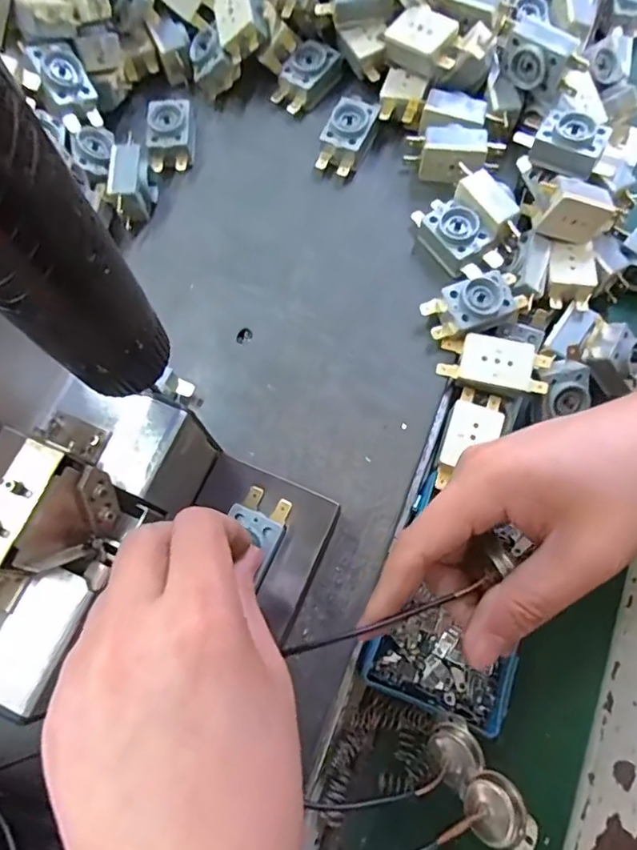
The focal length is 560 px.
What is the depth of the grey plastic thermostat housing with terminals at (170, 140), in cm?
35.9
